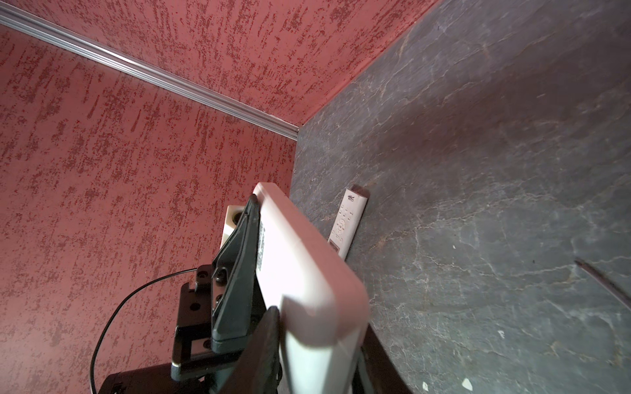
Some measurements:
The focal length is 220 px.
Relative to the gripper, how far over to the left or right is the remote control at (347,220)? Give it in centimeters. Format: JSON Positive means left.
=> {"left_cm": -6.9}
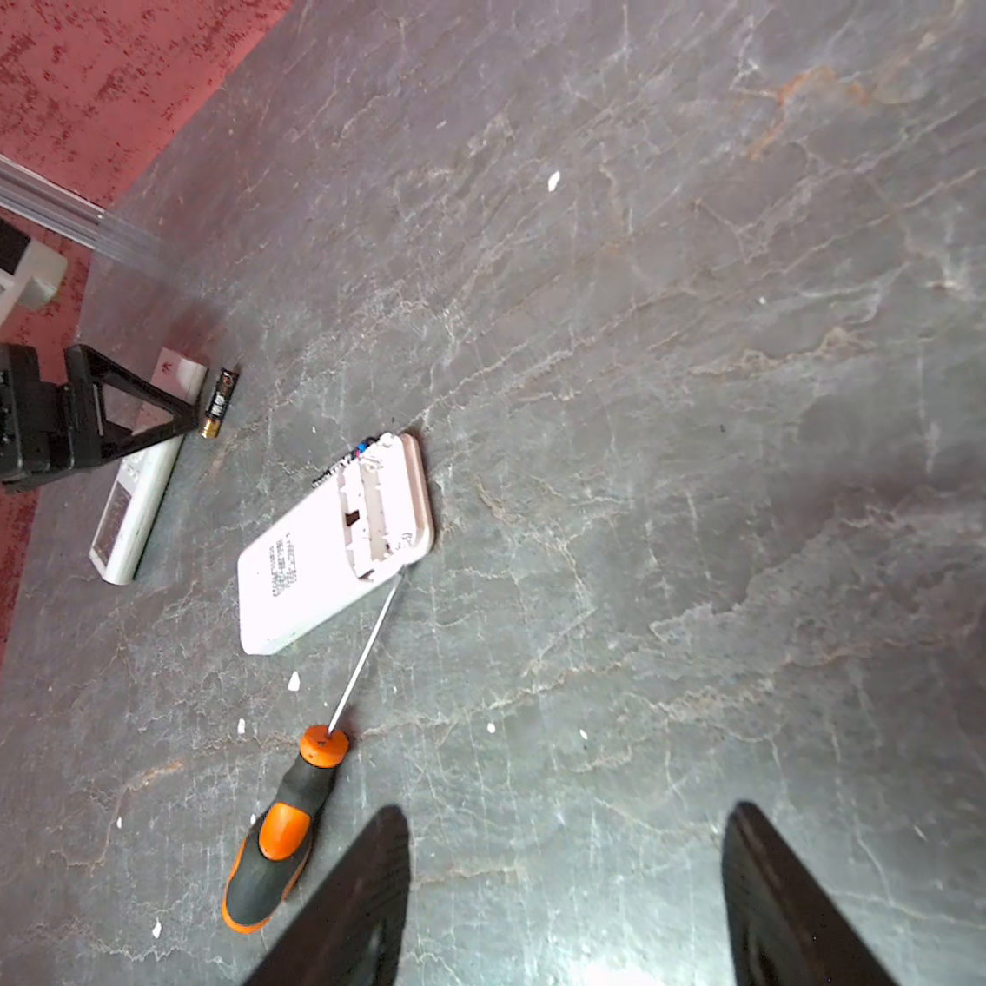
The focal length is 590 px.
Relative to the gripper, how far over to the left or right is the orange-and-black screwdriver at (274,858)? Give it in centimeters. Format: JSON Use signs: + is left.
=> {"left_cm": 10.9}
